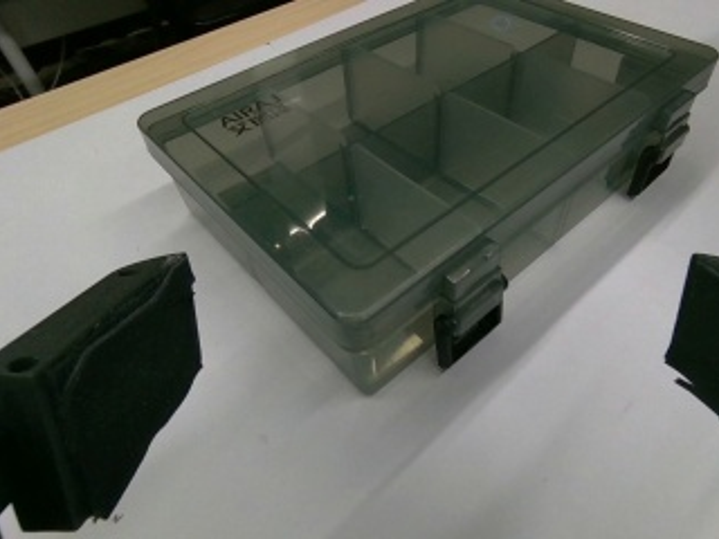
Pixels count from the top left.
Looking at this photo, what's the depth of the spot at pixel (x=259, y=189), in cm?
Approximately 16.0 cm
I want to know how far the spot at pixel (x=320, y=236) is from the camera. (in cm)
Approximately 14.2 cm
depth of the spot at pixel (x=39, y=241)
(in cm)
Approximately 22.0 cm
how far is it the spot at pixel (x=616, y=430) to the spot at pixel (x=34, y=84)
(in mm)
Approximately 1653 mm
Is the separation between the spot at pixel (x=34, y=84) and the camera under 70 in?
Yes
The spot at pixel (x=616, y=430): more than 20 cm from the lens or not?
No
